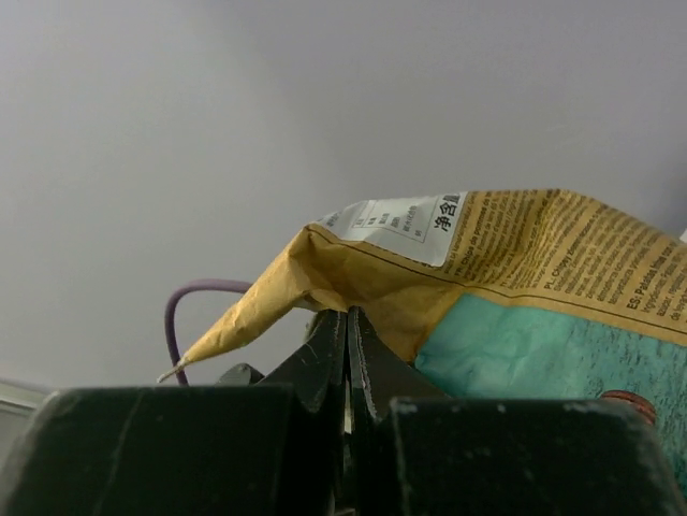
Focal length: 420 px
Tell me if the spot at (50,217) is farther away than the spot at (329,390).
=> Yes
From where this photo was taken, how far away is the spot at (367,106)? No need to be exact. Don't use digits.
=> Forty-eight centimetres
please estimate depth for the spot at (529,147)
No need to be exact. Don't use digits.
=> Fifty centimetres
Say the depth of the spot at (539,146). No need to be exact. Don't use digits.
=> Fifty centimetres
